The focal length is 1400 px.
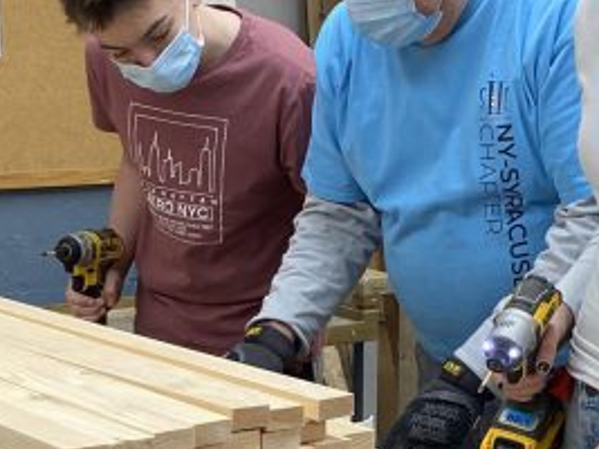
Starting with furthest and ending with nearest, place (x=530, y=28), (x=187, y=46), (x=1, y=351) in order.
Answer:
(x=187, y=46) → (x=530, y=28) → (x=1, y=351)

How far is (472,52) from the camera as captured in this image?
2000 millimetres

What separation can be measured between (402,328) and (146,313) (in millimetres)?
1148

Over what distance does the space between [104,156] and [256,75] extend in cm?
124

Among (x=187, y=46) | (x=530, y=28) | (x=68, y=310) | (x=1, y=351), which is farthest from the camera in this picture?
(x=68, y=310)

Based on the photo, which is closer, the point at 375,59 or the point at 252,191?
the point at 375,59

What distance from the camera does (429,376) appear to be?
231cm

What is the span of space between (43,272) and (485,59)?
74.4 inches

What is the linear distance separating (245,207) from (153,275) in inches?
11.0

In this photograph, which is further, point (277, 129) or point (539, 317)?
point (277, 129)

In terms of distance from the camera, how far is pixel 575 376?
1.72 metres

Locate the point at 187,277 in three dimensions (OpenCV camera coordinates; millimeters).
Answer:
(-209, 98, 2617)

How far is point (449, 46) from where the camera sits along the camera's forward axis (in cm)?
203

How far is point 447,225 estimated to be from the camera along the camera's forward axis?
203 cm

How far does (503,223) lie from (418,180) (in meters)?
0.15

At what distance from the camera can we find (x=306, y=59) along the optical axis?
259cm

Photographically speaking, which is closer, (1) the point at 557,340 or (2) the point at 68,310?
(1) the point at 557,340

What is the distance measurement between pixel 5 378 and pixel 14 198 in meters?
2.14

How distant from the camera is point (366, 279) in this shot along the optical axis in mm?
3667

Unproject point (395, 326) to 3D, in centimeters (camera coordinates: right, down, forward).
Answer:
(26, 27, 376)

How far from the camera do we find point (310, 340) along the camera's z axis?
87.7 inches

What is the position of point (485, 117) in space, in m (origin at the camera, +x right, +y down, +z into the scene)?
(0.26, -0.15, 1.97)

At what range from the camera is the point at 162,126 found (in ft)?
8.55
